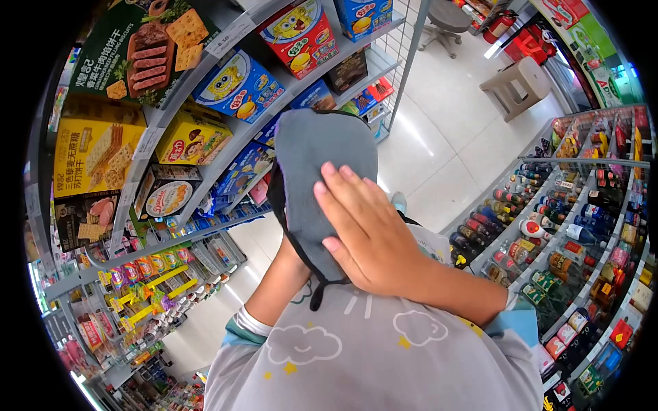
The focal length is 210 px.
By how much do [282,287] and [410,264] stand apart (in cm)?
17.9

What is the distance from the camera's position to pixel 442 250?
0.470 metres

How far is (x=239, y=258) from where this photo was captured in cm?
150.6

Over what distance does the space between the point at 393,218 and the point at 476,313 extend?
20.3cm

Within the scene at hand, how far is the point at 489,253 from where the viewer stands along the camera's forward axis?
0.940m

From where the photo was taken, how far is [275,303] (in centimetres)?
27.9

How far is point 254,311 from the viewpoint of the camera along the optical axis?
11.56 inches

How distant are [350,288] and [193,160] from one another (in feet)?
1.160

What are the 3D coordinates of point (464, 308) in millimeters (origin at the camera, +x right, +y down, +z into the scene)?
(170, 145, 237)

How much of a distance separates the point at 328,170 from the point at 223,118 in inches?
12.30

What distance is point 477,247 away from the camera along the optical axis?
109.2cm

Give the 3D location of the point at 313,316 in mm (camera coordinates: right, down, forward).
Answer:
(-41, 143, 244)

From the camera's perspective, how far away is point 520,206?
3.644 ft

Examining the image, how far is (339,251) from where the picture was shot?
22.7cm

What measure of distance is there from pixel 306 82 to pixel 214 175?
0.261 meters

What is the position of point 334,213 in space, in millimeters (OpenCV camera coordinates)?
(-11, 7, 210)

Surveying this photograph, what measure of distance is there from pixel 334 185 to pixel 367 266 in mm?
94

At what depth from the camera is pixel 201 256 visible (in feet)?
4.042
